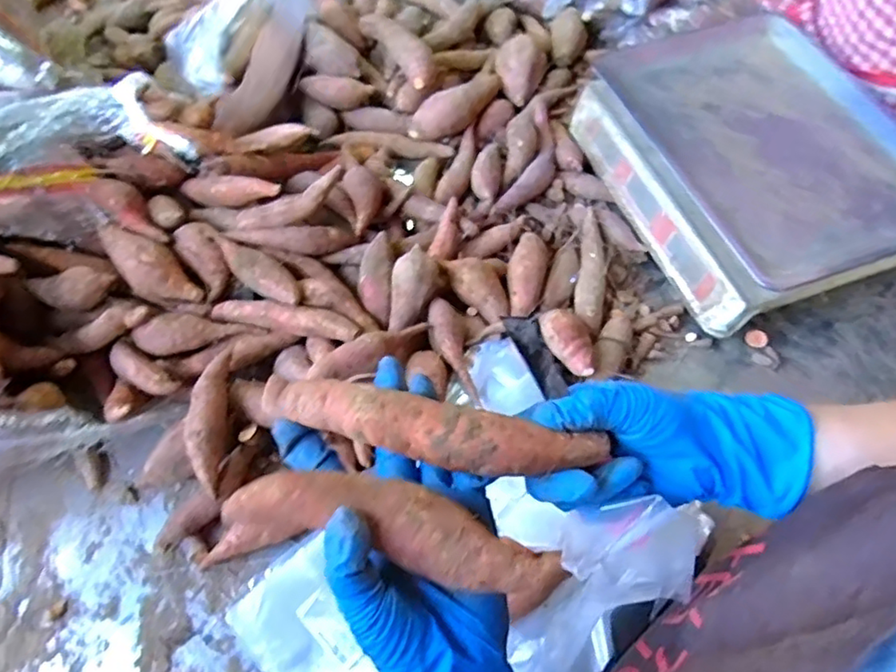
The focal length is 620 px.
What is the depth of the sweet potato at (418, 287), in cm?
56.9
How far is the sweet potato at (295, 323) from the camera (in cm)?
56.4
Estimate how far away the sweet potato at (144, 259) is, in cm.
57.4
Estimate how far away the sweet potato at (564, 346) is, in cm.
57.0
